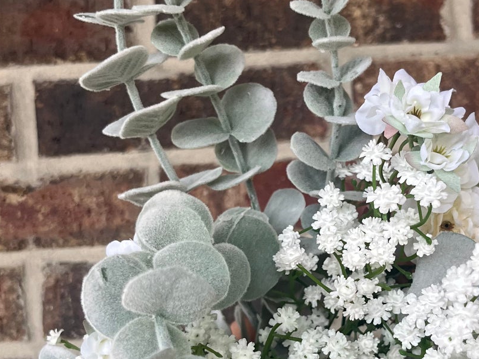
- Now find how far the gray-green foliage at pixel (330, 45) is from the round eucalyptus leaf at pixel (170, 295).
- About 15.7 cm, straight-line.
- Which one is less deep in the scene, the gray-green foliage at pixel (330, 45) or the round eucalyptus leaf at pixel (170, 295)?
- The closer one is the round eucalyptus leaf.
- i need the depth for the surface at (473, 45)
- Maybe 72.1 cm.
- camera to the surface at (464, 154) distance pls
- About 44.5 cm.
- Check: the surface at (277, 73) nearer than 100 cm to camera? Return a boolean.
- True
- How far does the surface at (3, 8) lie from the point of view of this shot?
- Roughly 71.1 cm from the viewpoint.
